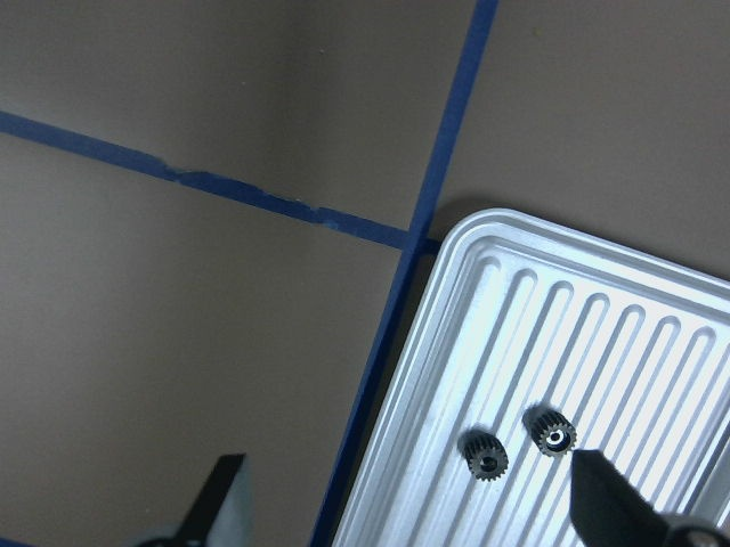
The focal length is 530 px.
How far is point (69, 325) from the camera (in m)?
0.287
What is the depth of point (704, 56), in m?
0.256
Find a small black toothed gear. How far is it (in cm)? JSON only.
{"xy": [485, 455], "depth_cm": 28.9}
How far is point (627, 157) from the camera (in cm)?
26.7
